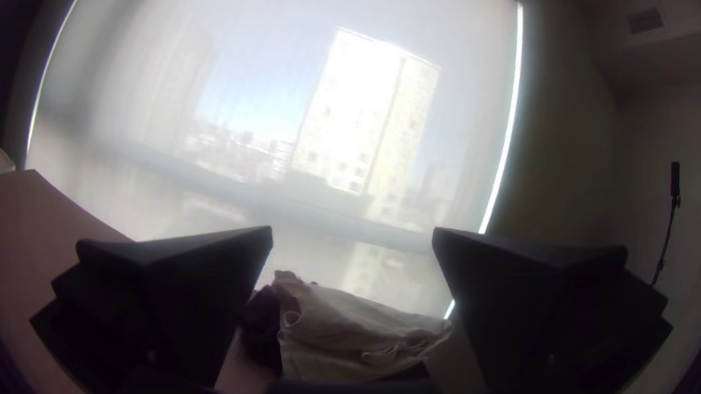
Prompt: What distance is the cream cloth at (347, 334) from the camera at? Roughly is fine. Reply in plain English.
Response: Looks like 0.36 metres.

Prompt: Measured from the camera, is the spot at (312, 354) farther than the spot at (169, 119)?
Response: No

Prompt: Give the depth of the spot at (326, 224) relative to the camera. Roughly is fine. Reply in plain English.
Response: Looks like 0.67 metres.

